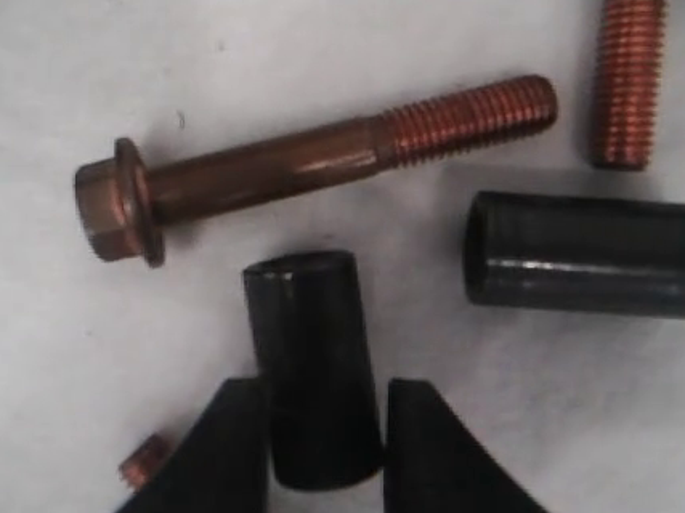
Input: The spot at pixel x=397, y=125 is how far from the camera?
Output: 4.7 in.
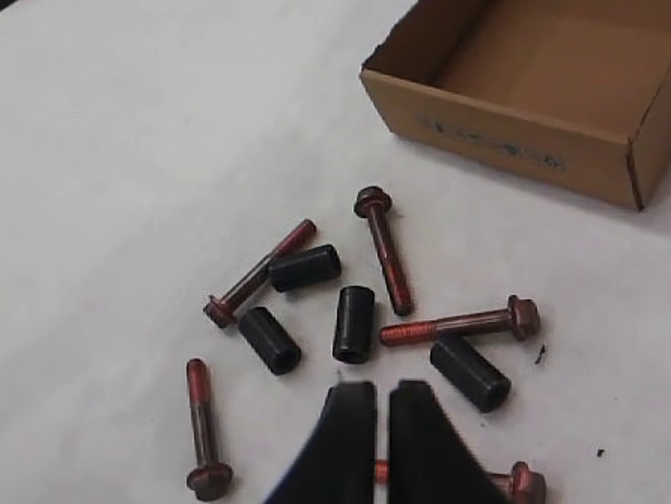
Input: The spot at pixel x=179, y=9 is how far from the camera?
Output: 23.0 in.
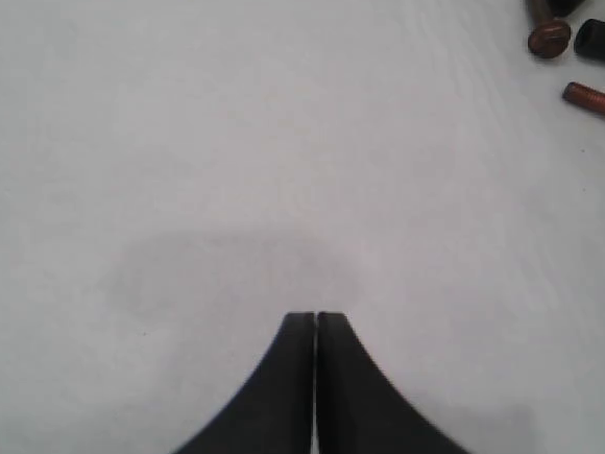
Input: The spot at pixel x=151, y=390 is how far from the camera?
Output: 8.1 in.
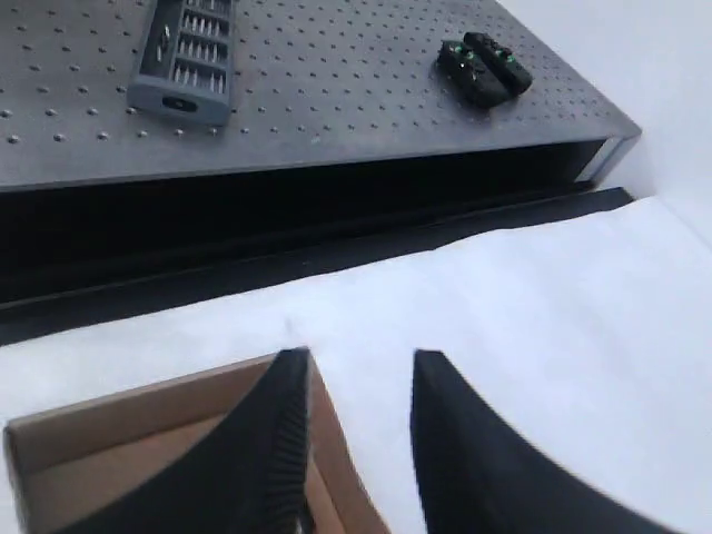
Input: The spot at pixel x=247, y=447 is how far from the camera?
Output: 3.1 in.
